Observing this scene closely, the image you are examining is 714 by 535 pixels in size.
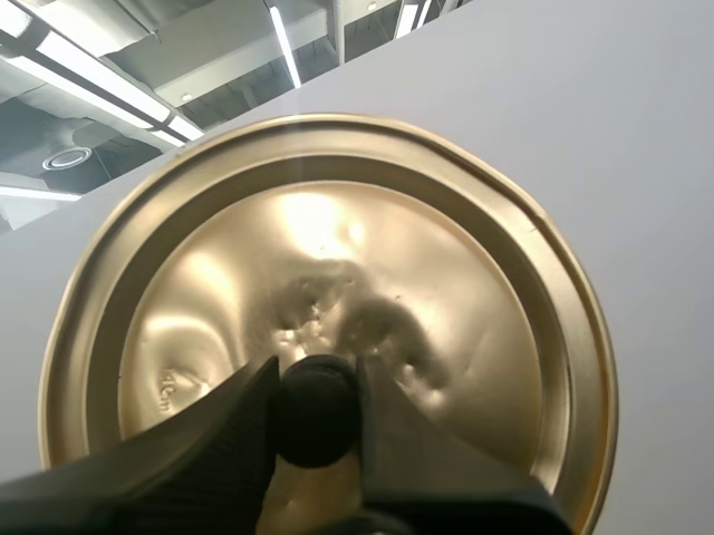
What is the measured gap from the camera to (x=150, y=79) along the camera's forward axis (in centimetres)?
138.2

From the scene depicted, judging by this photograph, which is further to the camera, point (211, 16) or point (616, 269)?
point (211, 16)

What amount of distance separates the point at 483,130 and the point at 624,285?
0.18m

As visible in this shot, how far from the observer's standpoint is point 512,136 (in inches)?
15.61

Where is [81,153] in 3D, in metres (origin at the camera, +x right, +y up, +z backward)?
(-0.897, 0.359, -1.361)

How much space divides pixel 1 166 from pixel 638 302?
1651mm

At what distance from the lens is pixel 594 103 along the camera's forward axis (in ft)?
1.31

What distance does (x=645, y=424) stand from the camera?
0.34m

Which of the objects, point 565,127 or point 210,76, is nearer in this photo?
point 565,127

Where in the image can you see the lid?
[336, 256]

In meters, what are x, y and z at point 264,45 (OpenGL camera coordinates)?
(-0.336, 0.745, -1.448)

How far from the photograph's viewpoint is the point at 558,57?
0.41m

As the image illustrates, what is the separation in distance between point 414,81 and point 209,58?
49.34 inches

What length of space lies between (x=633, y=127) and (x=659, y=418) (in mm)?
251

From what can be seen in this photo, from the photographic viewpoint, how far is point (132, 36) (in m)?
1.18

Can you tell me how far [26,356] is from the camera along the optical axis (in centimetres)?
36.4

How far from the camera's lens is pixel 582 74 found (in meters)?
0.41

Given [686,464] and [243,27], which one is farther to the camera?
[243,27]
